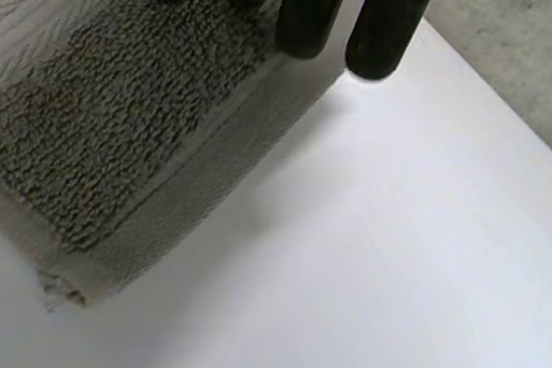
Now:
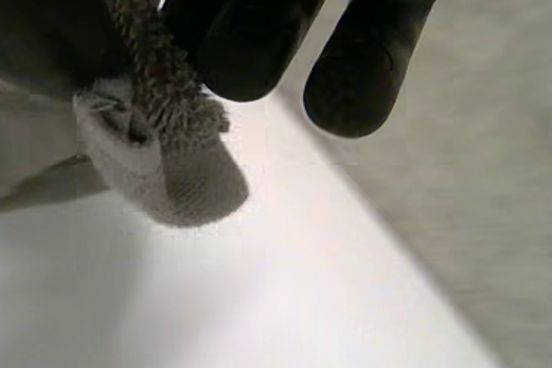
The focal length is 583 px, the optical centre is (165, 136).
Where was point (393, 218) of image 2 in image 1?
out of view
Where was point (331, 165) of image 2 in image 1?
[481, 79]
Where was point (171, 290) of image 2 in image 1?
[357, 192]
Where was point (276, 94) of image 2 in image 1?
hidden
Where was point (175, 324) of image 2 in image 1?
[369, 225]
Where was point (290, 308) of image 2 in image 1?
[473, 216]
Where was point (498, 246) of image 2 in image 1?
out of view
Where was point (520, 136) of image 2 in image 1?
out of view
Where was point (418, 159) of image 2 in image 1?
out of view
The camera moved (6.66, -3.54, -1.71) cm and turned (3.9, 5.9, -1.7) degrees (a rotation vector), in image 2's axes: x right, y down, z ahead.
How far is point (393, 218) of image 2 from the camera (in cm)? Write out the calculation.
Same point in image 1: out of view, so can't triangulate
Depth ~ 53.1 cm
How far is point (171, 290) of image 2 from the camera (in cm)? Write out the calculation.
Same point in image 1: (357, 192)
Lens distortion: small
With the camera's turn undone = (357, 192) rotated by (-3.9, -5.9, 1.7) degrees = (292, 235)
Shift in x = 292 - 171 = 121 px
Pixels from centre = 292 - 165 = 127 px
Depth = (focal length * move right - pixels from centre * move ahead) / shift = (583 * 6.66 - 127 * (-1.71)) / 121 = (3882.78 - (-217.17)) / 121 = 4099.95 / 121 = 33.9 cm
